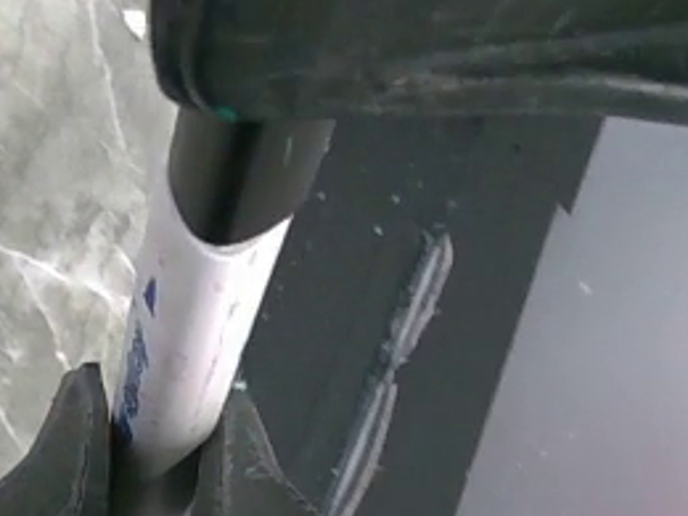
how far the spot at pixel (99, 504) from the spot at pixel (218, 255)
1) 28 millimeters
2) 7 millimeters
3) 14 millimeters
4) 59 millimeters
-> 1) 28 millimeters
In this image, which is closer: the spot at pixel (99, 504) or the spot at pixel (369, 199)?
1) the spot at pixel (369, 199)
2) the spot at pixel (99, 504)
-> 2) the spot at pixel (99, 504)
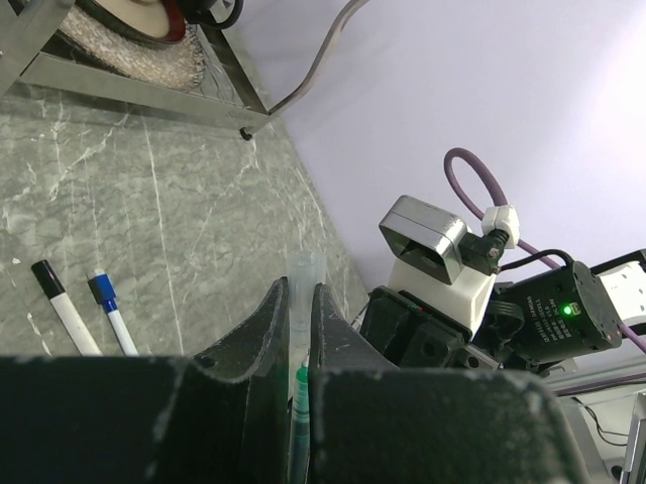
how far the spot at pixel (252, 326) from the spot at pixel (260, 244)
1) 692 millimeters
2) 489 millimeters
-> 2) 489 millimeters
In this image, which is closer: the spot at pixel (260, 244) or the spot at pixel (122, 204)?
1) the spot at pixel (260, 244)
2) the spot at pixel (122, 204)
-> 2) the spot at pixel (122, 204)
